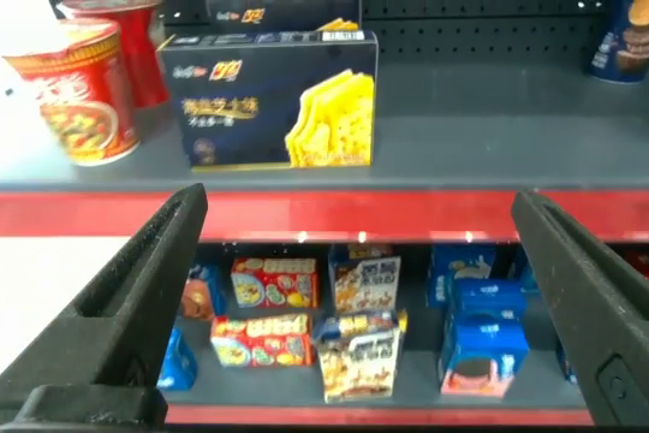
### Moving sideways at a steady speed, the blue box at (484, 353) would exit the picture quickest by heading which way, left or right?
right

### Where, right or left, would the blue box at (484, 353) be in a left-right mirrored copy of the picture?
left

